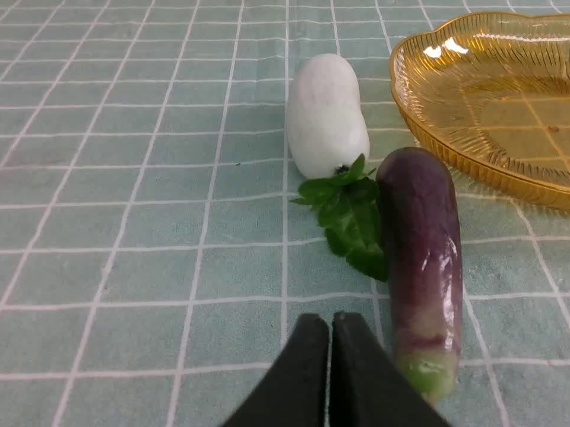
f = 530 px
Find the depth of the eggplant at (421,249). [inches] 9.4 inches
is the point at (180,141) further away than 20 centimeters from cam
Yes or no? Yes
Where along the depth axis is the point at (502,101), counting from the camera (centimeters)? 40.7 centimeters
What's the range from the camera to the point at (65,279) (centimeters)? 28.9 centimeters
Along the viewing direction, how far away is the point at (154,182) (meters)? 0.348 meters
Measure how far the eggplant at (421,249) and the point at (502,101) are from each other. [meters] 0.224 meters
